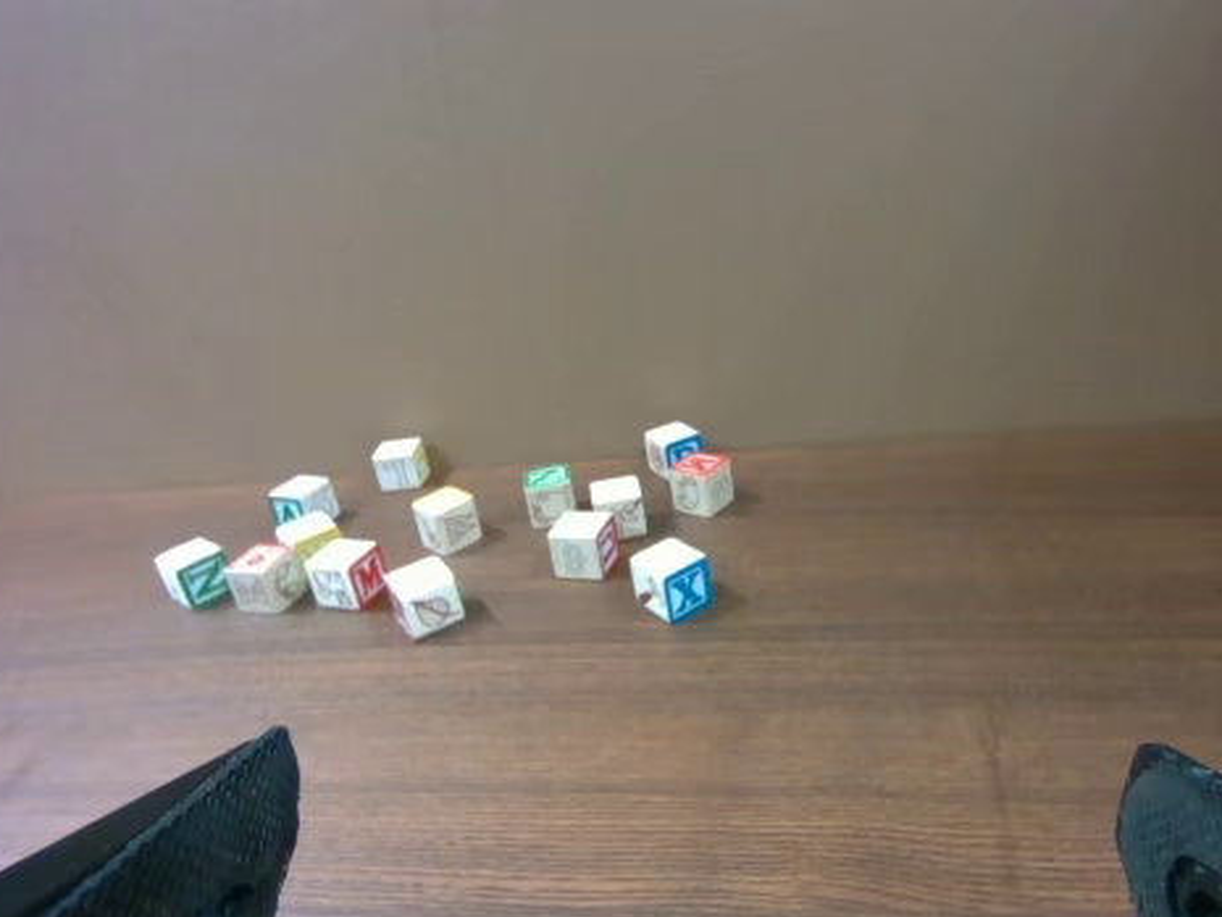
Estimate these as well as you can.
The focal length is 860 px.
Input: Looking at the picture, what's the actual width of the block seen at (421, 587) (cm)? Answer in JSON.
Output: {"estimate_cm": 3.3}
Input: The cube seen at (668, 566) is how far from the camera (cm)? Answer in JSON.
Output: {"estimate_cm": 44.8}
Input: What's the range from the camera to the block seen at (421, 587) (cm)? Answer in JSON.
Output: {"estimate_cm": 45.6}
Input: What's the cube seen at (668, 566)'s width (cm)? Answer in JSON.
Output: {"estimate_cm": 4.3}
